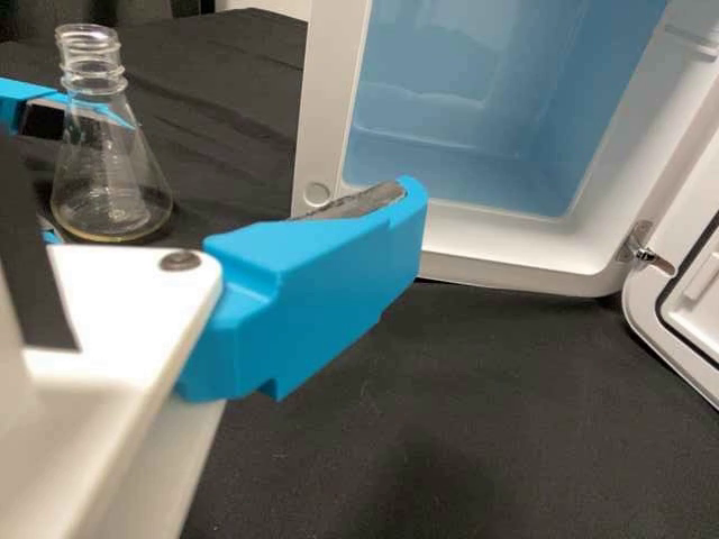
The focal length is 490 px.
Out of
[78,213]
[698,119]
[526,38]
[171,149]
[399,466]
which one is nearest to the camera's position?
[399,466]

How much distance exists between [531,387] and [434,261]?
113 mm

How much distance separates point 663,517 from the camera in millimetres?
260

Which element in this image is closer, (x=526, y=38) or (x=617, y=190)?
(x=617, y=190)

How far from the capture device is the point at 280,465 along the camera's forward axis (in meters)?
0.252

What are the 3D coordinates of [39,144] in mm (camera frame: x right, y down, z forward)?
(-294, -118, 461)

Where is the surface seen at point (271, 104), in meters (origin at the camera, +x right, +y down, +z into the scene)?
(-0.107, -0.210, 0.622)

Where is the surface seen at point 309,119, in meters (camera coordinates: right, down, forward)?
(-0.029, -0.096, 0.309)

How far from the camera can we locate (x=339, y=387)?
0.966 feet

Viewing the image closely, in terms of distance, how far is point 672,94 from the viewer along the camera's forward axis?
0.322 m

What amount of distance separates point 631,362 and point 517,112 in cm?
26.5

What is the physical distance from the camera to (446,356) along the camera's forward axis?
326 mm

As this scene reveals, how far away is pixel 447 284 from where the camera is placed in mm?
384

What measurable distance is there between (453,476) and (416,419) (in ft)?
0.121

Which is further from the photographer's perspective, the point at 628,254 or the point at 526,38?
the point at 526,38

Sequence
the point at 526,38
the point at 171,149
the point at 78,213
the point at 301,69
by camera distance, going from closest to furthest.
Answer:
the point at 78,213 < the point at 526,38 < the point at 171,149 < the point at 301,69

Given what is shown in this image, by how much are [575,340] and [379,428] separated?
0.557ft

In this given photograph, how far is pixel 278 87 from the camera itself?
2.212ft

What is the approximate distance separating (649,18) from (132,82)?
0.557 m

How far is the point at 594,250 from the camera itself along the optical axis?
385mm

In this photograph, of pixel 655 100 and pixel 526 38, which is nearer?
pixel 655 100

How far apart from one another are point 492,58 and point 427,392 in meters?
0.322

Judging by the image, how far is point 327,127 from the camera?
312mm
